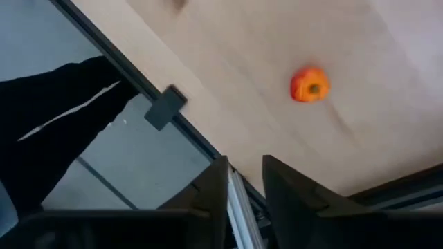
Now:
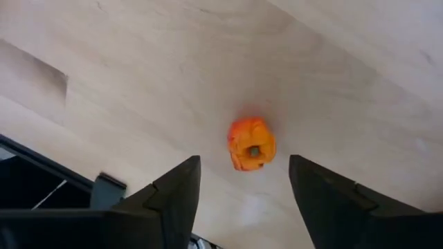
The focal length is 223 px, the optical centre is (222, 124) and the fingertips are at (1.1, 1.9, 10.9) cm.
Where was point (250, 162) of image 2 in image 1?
[307, 95]
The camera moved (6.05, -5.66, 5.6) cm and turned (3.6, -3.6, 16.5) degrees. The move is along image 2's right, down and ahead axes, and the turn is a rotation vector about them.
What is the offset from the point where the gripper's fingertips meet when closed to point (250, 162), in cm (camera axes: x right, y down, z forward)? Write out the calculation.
Match in image 1: (307, 95)
Lens distortion: small
Corrected for the turn = (307, 95) rotated by (-3.6, 3.6, -16.5) degrees = (312, 83)
Parallax in y = 83 - 162 = -79 px
Pixels from centre = 83 - 124 = -41 px
Depth = (focal length × move down - pixels from centre × move ahead) / parallax = (223 × (-5.66) - (-41) × 5.6) / (-79) = (-1262.18 - (-229.6)) / (-79) = -1032.58 / (-79) = 13.1 cm
Right of the camera = (x - centre x) × depth / focal length = (250 - 222) × 13.1 / 223 = 1.6 cm
Down from the camera = (y - centre y) × depth / focal length = (162 - 124) × 13.1 / 223 = 2.2 cm
From the fingertips = (right, down, depth) - fingertips = (1.6, 2.2, 13.1) - (1.1, 1.9, 10.9) = (0.5, 0.3, 2.2) cm
Between the fingers? no
